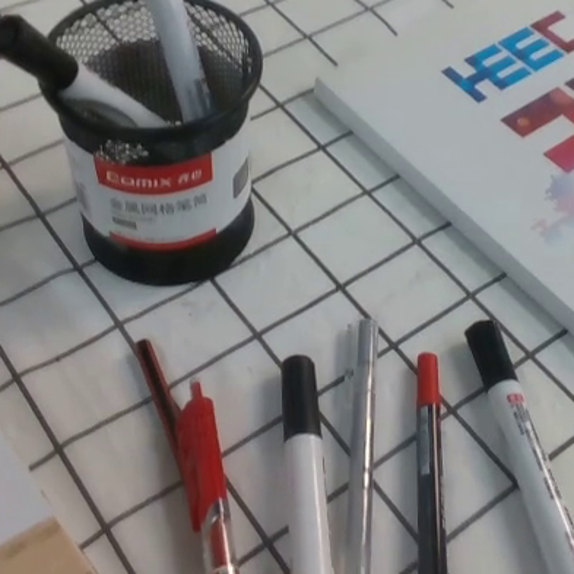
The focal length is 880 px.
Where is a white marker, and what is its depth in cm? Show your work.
Location: (308, 526)
Edges: (286, 466), (323, 463)
Apparent size = √((323 − 286)² + (466 − 463)²) = 37 px
Real size ≈ 1.4 cm
Depth = focal length × real size ÷ apparent size = 880 × 1.4 ÷ 37 = 33.3 cm
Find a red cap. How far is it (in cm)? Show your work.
Location: (197, 438)
Edges: (178, 459), (220, 452)
Apparent size = √((220 − 178)² + (459 − 452)²) = 43 px
Real size ≈ 1.7 cm
Depth = focal length × real size ÷ apparent size = 880 × 1.7 ÷ 43 = 34.8 cm
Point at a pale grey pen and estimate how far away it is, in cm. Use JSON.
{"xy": [367, 329], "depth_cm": 39.7}
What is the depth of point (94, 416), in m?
0.37
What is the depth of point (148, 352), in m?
0.39
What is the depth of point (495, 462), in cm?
36.6
